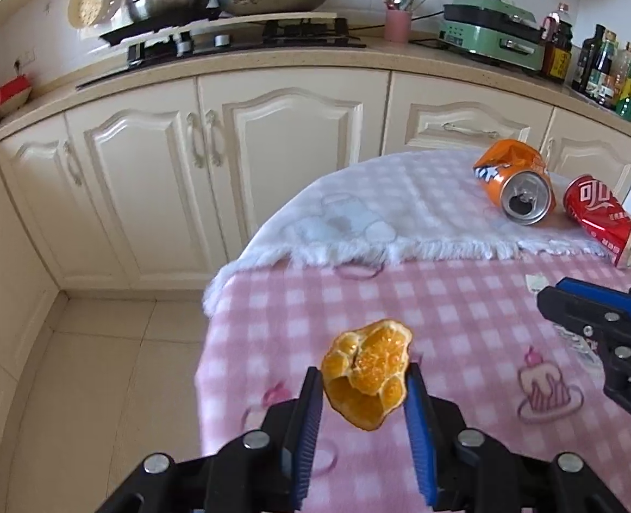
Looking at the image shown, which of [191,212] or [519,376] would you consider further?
[191,212]

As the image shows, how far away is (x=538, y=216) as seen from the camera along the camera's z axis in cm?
26.1

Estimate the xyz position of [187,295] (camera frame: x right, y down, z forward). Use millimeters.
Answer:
(-447, 127, 1101)

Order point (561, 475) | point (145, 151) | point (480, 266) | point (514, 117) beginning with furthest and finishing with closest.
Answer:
point (145, 151) → point (514, 117) → point (480, 266) → point (561, 475)

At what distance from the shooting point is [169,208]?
846 millimetres

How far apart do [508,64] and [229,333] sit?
88.8 cm

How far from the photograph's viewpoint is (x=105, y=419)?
0.787 metres

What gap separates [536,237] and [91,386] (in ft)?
3.994

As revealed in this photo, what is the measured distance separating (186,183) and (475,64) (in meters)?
0.754

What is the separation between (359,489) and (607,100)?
107.4 cm

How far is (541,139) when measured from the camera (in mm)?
643

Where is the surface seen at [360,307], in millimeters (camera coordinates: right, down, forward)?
(28, 32, 205)

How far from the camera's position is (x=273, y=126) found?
694mm

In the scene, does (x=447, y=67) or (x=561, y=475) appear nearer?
(x=561, y=475)

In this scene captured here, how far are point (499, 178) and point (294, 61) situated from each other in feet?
1.639

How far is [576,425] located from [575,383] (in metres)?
0.031

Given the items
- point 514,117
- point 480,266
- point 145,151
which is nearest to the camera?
point 480,266

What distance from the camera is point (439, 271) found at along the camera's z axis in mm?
228

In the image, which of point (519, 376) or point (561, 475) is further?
point (519, 376)

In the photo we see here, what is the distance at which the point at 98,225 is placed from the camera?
87.8cm

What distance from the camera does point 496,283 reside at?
0.219m

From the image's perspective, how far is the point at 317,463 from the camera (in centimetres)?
13.4

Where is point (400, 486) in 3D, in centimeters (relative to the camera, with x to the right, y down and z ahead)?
(3.6, 10.5, 12.3)
